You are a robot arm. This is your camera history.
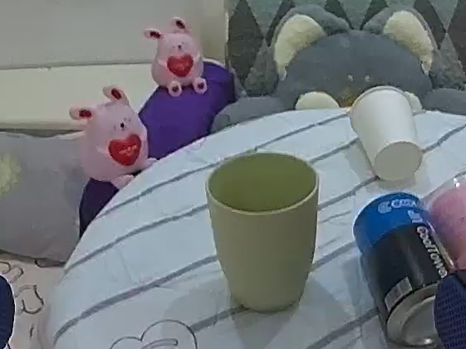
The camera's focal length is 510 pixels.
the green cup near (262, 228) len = 124 mm
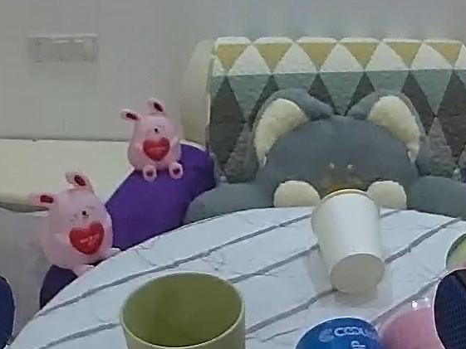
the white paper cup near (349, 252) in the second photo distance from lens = 445 mm
